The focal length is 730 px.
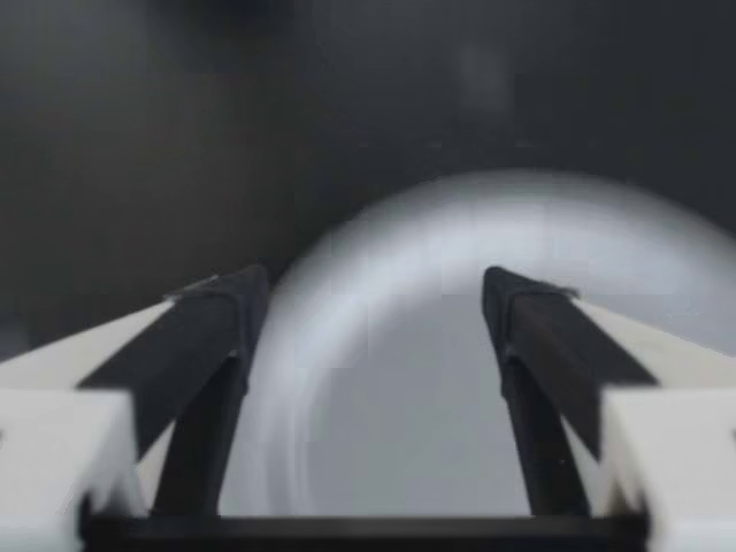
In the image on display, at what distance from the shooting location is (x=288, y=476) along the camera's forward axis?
300 millimetres

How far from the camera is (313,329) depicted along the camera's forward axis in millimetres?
326

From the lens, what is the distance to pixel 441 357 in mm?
319

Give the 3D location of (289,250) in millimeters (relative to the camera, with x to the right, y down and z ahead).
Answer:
(-35, -17, 340)

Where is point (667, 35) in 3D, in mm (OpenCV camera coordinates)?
(155, -129, 374)

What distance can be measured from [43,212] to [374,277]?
16.0cm

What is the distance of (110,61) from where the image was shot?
36.5cm

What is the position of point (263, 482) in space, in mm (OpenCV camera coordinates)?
(-41, 80, 299)

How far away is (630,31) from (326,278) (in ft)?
0.666

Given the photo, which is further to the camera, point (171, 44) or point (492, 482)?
point (171, 44)

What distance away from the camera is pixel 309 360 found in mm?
320

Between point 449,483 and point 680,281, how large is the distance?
5.53 inches

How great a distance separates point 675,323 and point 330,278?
0.502 feet

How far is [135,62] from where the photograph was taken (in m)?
0.366

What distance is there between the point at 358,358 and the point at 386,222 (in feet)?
0.217

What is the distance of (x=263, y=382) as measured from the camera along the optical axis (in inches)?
12.43

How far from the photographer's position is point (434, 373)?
12.46 inches

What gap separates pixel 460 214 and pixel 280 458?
0.138 m

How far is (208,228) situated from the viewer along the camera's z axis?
0.348 m
